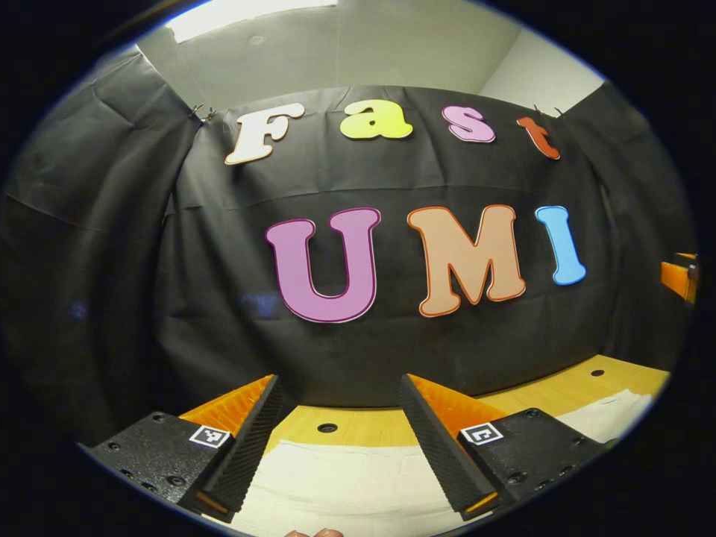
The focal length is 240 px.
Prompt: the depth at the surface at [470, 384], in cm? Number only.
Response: 56.6

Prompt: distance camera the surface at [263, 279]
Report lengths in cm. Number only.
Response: 62.4

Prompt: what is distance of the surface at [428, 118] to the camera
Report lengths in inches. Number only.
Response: 25.9

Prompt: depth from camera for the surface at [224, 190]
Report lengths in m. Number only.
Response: 0.651

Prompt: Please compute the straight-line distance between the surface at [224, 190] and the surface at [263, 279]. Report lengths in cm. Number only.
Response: 36.7

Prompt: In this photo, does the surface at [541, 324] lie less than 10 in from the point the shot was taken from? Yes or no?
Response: No.

